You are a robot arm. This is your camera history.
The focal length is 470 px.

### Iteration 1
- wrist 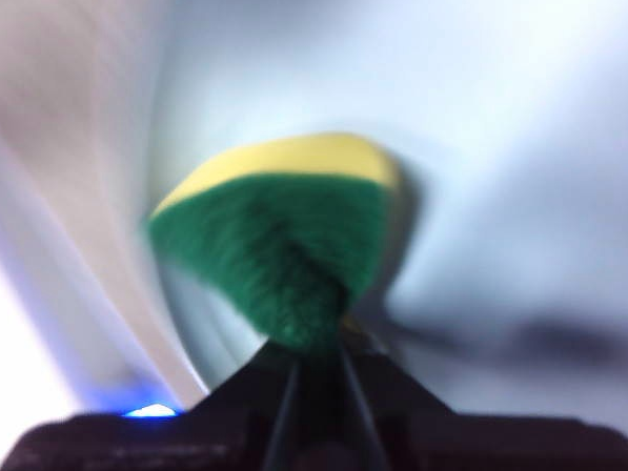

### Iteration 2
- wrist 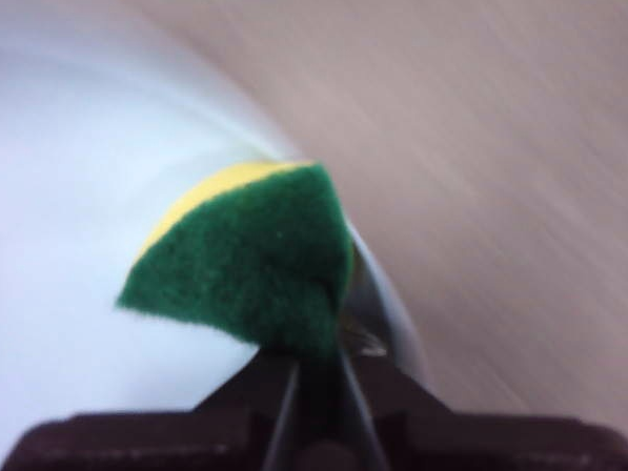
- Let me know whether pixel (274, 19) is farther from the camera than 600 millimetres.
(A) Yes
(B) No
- B
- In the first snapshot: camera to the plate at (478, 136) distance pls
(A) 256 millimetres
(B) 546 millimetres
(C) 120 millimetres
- C
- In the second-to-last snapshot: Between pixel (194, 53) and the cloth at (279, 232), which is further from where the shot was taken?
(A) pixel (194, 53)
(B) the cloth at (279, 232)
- A
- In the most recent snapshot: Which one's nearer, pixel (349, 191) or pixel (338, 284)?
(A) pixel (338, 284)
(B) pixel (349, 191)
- A
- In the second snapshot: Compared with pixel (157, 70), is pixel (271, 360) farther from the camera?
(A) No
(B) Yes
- A
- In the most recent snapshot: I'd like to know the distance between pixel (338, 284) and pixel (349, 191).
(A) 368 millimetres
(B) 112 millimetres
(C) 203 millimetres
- C
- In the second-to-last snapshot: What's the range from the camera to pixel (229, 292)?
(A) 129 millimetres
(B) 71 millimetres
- A
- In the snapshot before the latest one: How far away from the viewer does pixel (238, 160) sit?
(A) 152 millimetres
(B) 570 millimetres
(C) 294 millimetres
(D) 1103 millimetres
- A
